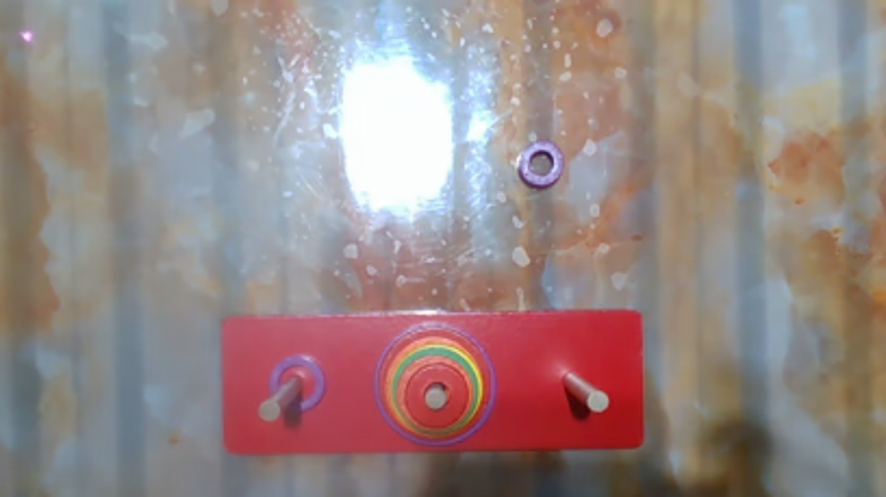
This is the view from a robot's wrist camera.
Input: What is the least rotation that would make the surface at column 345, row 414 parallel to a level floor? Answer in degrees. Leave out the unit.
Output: 3
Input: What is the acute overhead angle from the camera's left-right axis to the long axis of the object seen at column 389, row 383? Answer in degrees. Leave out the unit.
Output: 1
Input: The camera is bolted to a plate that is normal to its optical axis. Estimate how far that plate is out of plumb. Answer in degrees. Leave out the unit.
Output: 89
